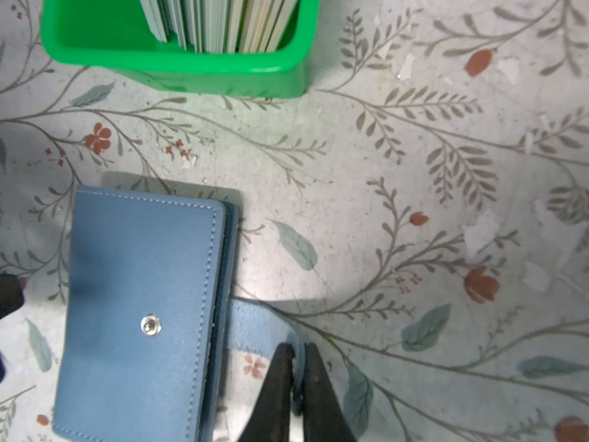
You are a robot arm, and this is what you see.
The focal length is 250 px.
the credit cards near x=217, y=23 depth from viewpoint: 8.9 centimetres.
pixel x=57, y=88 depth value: 13.7 centimetres.
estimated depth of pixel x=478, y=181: 9.5 centimetres.
